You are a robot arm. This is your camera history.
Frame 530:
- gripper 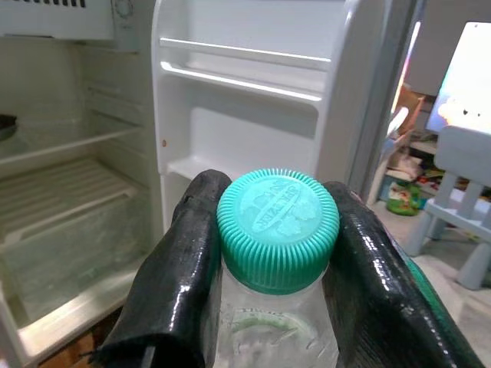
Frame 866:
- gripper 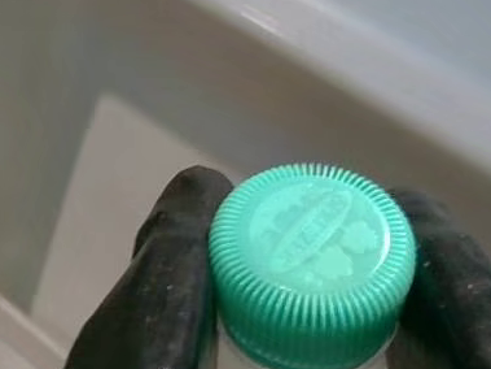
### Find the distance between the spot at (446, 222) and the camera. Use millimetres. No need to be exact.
In camera coordinates, the spot at (446, 222) has a depth of 78mm.

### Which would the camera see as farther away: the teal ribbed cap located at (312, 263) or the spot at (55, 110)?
As for the teal ribbed cap located at (312, 263) and the spot at (55, 110), the farther away is the spot at (55, 110).

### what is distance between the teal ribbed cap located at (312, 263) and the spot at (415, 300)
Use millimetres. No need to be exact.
Measured point to point, the teal ribbed cap located at (312, 263) and the spot at (415, 300) are 15mm apart.

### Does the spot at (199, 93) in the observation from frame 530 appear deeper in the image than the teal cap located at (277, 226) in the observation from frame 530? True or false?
True

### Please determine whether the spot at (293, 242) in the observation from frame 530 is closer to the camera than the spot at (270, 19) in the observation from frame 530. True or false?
True

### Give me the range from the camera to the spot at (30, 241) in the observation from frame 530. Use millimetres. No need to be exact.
The spot at (30, 241) in the observation from frame 530 sits 623mm from the camera.

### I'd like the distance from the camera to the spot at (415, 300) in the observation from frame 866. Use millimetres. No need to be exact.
From where the picture was taken, the spot at (415, 300) in the observation from frame 866 is about 72mm away.

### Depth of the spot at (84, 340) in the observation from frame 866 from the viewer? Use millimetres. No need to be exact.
The spot at (84, 340) in the observation from frame 866 lies at roughly 61mm from the camera.

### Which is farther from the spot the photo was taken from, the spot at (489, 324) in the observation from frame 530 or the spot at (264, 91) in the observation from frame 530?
Depth comparison of the spot at (489, 324) in the observation from frame 530 and the spot at (264, 91) in the observation from frame 530: the farther is the spot at (489, 324) in the observation from frame 530.

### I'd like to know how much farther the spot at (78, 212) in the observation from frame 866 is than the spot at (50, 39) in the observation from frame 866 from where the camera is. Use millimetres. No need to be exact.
From the camera, the spot at (78, 212) in the observation from frame 866 is more distant than the spot at (50, 39) in the observation from frame 866 by 49mm.

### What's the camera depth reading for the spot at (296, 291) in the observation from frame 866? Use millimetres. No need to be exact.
The spot at (296, 291) in the observation from frame 866 lies at roughly 69mm from the camera.

